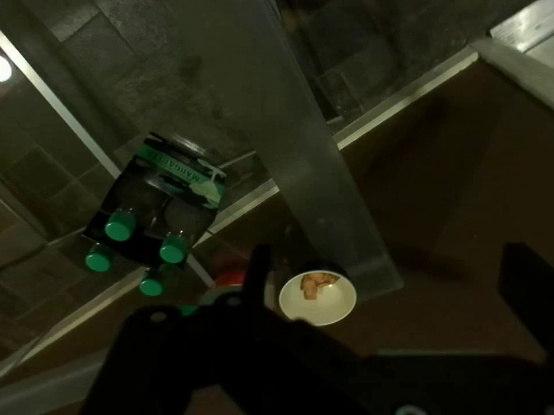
Which is farther away in this picture, the spot at [122, 106] or the spot at [78, 246]?
spot at [78, 246]
Roughly how far is the spot at [321, 320] from the spot at [276, 238] in the actual scene? (in m) Leave out the unit.
0.64
I'm trying to figure out if the spot at [276, 238] or the spot at [262, 192] is closer to the camera. Which?
spot at [276, 238]
Depth ordering question: the spot at [321, 320] in front of the spot at [111, 22] relative to the camera? Return a boolean.
true
If I'm looking through this camera, how far away is the spot at [425, 138]? (in m) Leave out the unit.
1.04
